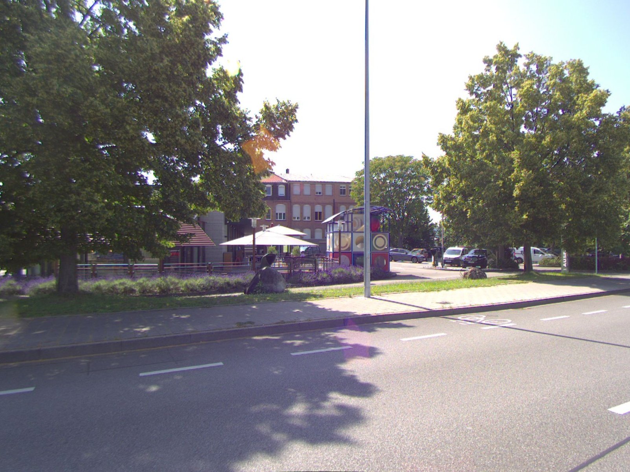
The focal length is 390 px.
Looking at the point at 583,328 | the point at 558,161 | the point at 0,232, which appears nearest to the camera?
the point at 583,328

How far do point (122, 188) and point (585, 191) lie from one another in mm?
16894

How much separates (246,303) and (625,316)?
324 inches

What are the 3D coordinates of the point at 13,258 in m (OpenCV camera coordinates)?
(-7.76, 0.56, 10.15)

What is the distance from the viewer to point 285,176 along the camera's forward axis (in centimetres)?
7285

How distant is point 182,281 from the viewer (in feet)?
53.0

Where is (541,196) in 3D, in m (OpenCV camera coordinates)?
(10.25, -1.73, 17.28)

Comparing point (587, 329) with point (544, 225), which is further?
point (544, 225)

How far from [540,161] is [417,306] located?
46.5 ft

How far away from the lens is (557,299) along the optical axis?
36.3ft

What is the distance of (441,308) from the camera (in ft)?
29.6

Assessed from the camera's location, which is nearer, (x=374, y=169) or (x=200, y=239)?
(x=200, y=239)

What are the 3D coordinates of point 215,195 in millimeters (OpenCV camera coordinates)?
(-2466, -973, 9727)

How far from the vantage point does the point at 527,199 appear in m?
17.9

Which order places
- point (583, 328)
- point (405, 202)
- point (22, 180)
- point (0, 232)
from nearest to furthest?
point (583, 328) → point (0, 232) → point (22, 180) → point (405, 202)

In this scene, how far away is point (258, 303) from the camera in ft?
29.1

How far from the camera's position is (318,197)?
7226 centimetres

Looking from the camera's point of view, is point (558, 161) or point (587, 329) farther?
point (558, 161)

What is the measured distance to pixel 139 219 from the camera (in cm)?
917

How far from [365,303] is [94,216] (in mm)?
5881

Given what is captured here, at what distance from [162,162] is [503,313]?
883 centimetres

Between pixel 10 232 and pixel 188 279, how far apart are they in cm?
691

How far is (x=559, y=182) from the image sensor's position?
16035 millimetres
